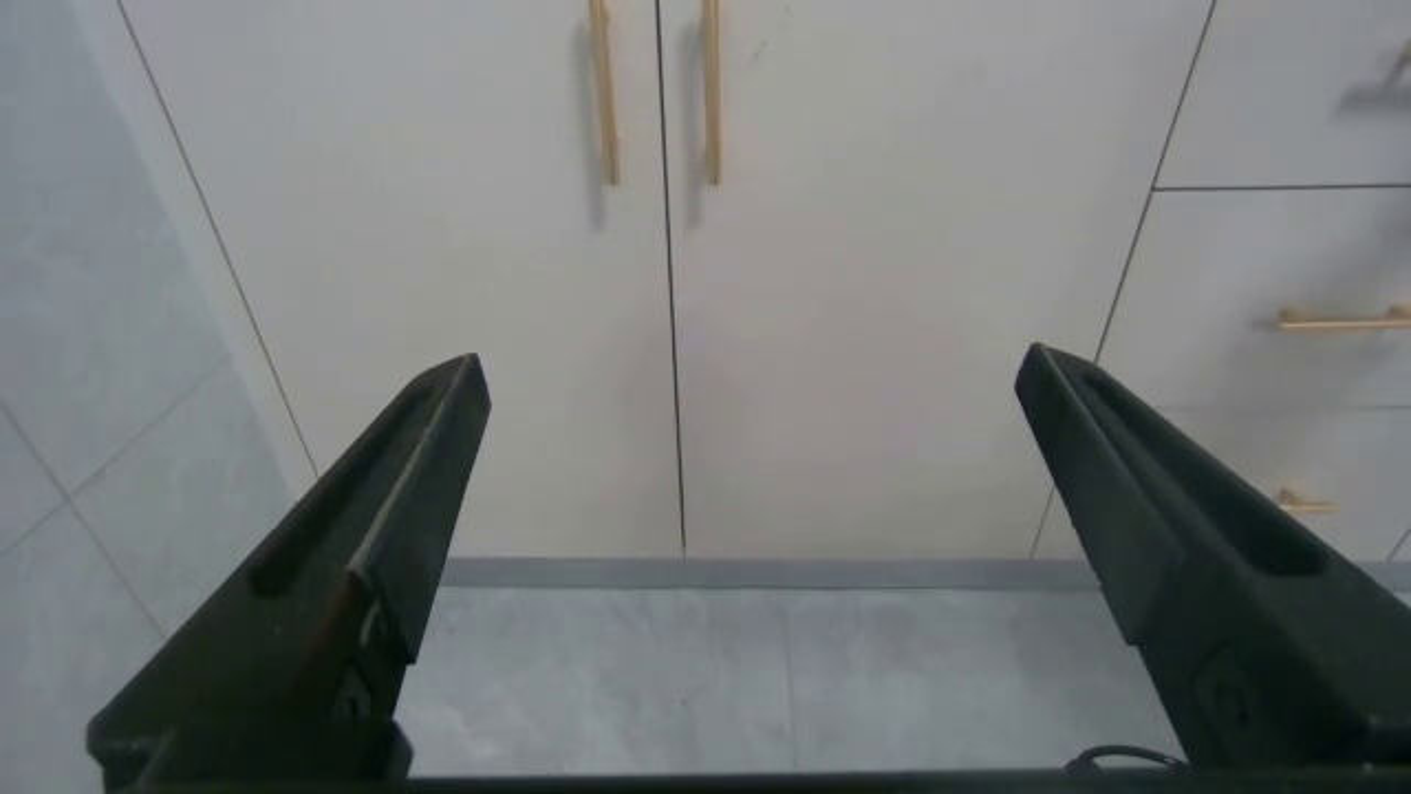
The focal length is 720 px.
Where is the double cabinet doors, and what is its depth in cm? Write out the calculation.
Pixel: (662, 290)
Edge pixels: (239, 279), (1118, 279)
Size in pixels = 1118 - 239 = 879 px
True size: about 80.6 cm
Depth = focal length * true size / size in pixels = 720 * 80.6 / 879 = 66.0 cm
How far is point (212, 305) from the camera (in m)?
0.667
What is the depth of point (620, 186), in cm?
60.5
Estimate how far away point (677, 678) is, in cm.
88.8
